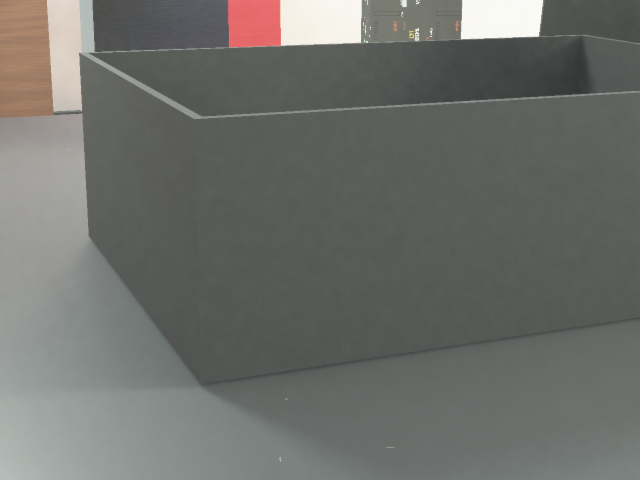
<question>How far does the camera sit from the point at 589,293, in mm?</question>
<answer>Roughly 564mm.</answer>
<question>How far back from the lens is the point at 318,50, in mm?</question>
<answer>Its depth is about 746mm.</answer>
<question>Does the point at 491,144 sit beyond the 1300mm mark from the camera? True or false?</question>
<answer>False</answer>
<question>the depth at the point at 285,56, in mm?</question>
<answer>About 738mm from the camera.</answer>
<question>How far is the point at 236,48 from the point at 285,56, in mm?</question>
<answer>The distance is about 35mm.</answer>
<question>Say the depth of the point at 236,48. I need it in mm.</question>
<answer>About 723mm.</answer>
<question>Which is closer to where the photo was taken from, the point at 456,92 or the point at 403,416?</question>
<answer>Going with the point at 403,416.</answer>
